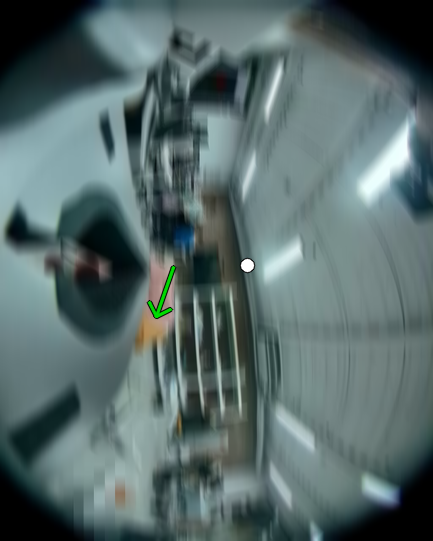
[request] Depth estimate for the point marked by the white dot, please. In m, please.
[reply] 3.91 m
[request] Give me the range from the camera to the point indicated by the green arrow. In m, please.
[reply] 1.09 m
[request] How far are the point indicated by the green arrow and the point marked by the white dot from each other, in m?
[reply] 3.30 m
